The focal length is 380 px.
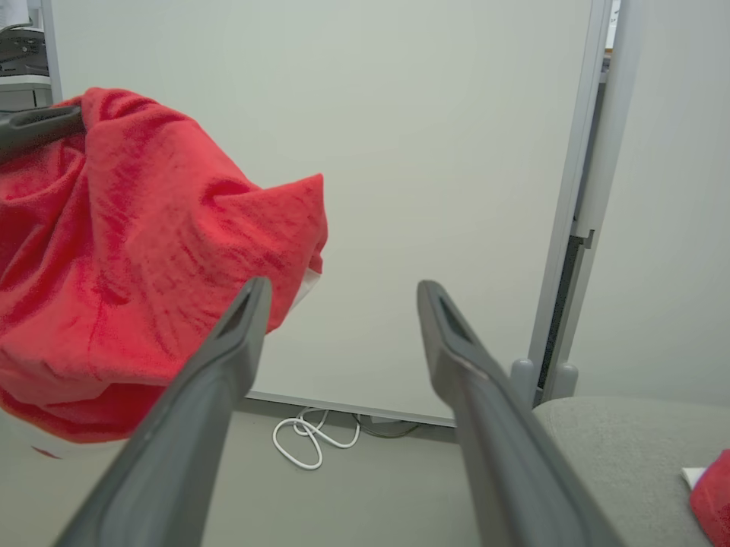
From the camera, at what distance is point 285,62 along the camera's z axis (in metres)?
0.626

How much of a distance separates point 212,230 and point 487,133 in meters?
0.598

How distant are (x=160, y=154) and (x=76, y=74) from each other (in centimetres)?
80.0

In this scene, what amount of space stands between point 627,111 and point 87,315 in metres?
0.731

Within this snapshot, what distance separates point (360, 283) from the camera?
73.2 centimetres

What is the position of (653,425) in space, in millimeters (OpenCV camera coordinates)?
(301, 159, 391)

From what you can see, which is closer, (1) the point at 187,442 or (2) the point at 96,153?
(1) the point at 187,442

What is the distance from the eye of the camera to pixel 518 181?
637 mm

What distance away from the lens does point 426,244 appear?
27.21 inches

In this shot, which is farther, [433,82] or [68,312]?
[433,82]

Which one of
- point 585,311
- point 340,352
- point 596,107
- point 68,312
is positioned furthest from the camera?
point 340,352

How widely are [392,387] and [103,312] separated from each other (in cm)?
71.4

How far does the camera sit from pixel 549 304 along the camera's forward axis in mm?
696

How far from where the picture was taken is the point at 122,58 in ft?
2.163

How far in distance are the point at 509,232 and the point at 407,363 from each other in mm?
327

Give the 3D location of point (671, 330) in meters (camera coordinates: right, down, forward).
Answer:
(0.550, 0.103, 0.676)

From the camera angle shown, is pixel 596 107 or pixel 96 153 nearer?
pixel 96 153

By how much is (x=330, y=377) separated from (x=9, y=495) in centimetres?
63.7

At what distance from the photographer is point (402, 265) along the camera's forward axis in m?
0.709

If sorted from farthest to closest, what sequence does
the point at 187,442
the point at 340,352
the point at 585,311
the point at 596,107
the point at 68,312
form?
the point at 340,352 → the point at 585,311 → the point at 596,107 → the point at 68,312 → the point at 187,442

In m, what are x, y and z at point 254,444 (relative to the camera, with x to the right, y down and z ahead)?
(-0.243, 0.376, 0.800)

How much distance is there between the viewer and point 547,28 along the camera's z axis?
56.2 cm

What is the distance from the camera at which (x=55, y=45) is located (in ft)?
2.189
